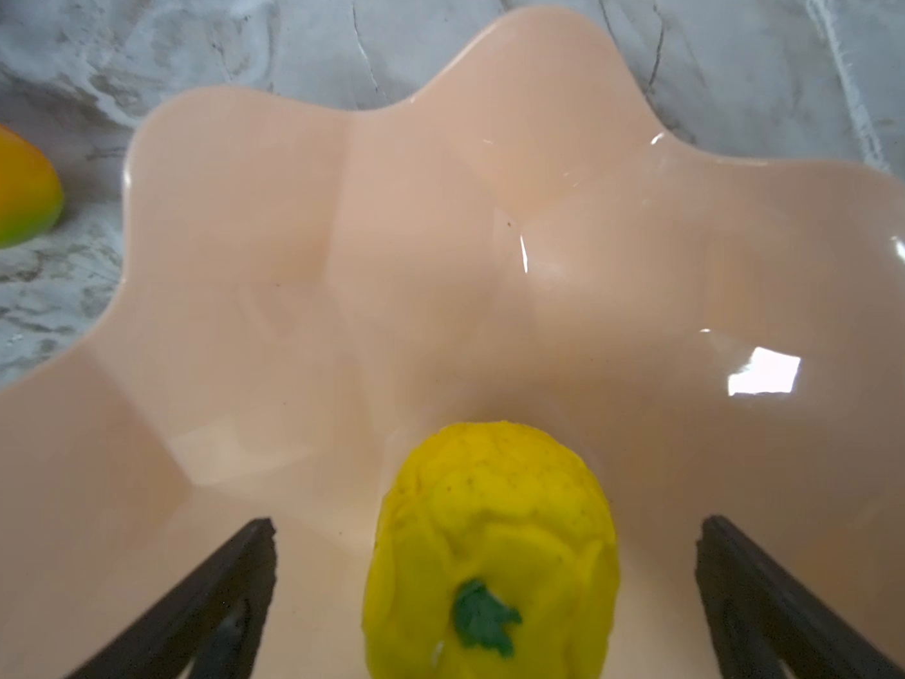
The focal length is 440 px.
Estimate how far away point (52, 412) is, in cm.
10.7
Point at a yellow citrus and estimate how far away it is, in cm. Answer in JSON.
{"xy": [495, 499], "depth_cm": 9.4}
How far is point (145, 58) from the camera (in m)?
0.183
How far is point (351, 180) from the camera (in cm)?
12.8
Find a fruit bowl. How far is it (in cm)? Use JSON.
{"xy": [414, 212], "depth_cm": 13.7}
